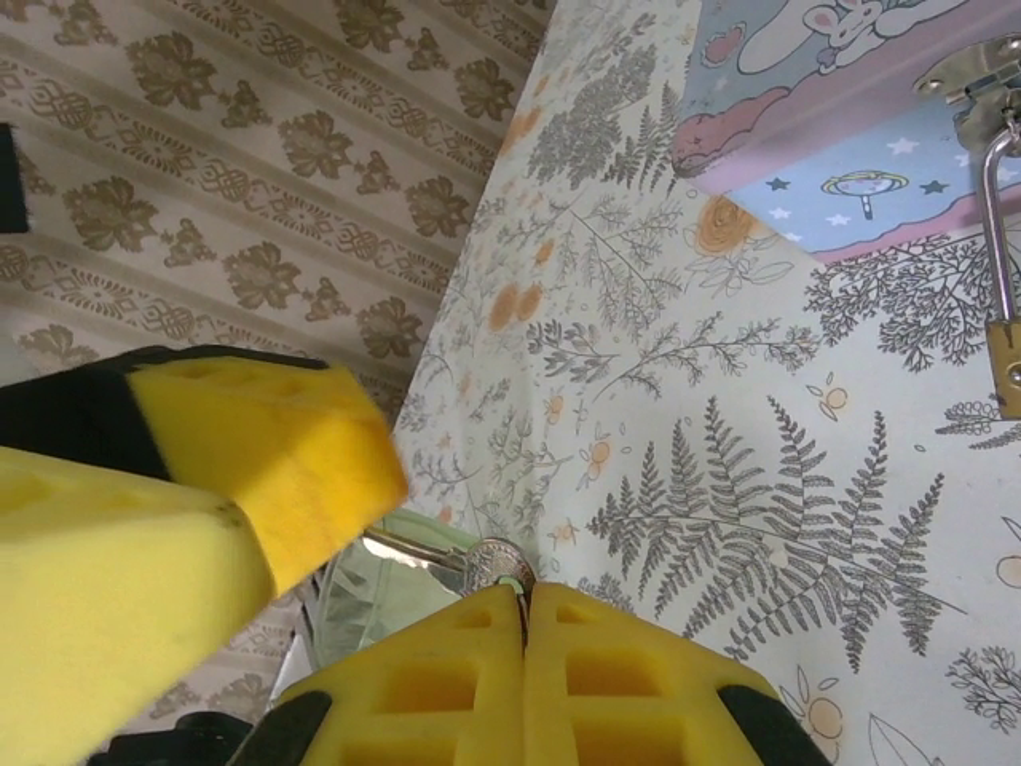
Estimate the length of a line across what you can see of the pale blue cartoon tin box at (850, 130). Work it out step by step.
Real span ≈ 8.0 cm
Endpoints: (678, 130), (954, 130)
Span in the image = 954 - 678 = 276 px
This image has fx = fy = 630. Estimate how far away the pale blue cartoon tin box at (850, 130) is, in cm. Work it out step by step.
Depth = focal length * real span / span in the image = 630 * 8.0 / 276 = 18.3 cm
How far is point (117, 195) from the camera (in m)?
0.55
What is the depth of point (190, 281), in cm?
58.5
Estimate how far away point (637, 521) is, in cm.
27.6
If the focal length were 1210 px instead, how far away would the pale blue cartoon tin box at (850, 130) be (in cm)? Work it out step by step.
Depth = focal length * real span / span in the image = 1210 * 8.0 / 276 = 35.1 cm
